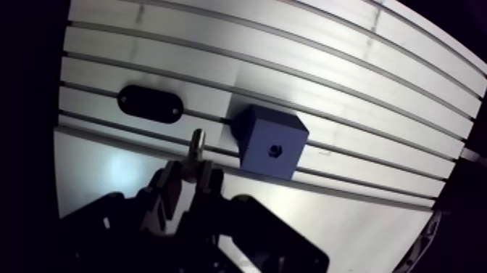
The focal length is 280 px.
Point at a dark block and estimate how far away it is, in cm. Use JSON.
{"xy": [269, 131], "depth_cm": 35.5}
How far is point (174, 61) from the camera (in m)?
0.380
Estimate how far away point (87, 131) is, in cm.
41.4
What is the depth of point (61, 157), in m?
0.415
